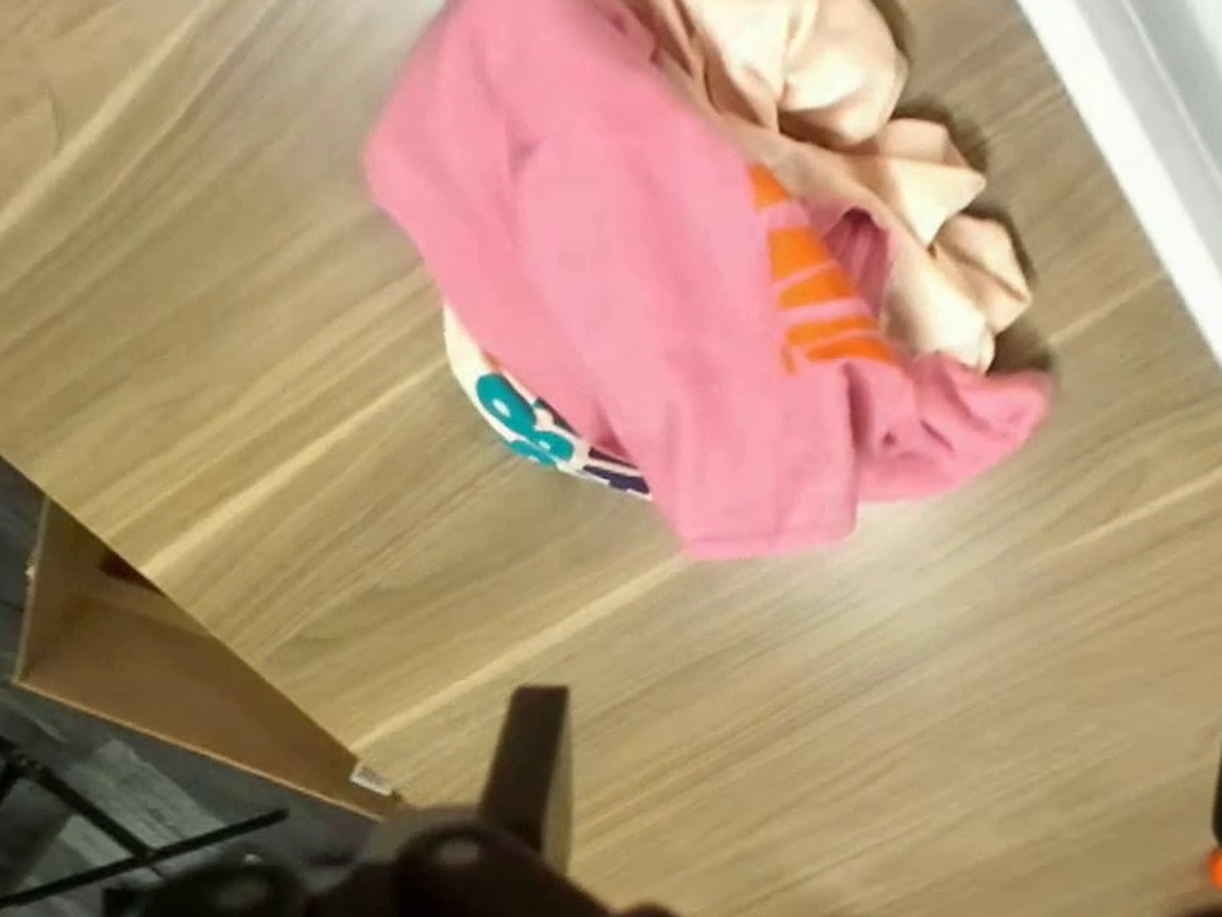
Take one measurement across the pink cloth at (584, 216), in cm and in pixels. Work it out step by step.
Real span ≈ 27.5 cm
Endpoints: (408, 61), (903, 497)
Span in the image = √((903 − 408)² + (497 − 61)²) = 660 px
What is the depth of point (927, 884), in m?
0.799
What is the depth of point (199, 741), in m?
1.546
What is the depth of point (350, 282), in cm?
58.1
